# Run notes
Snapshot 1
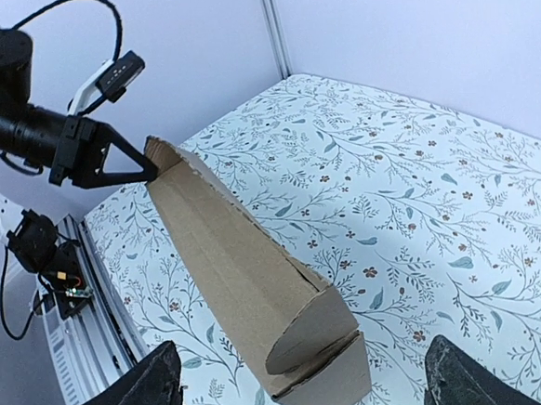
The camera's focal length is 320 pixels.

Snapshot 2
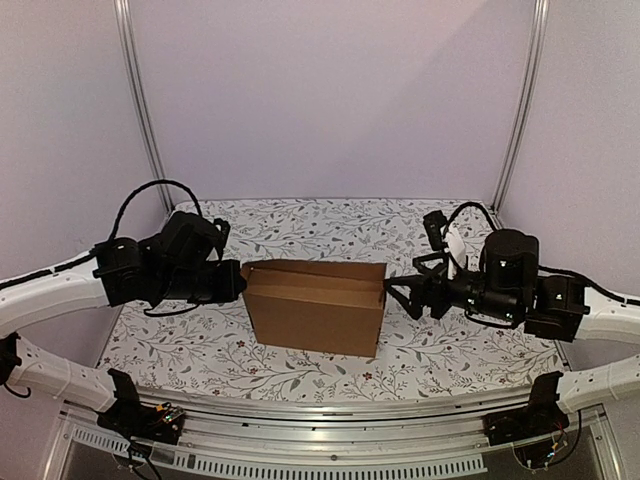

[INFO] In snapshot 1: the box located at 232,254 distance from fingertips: 16.2 cm
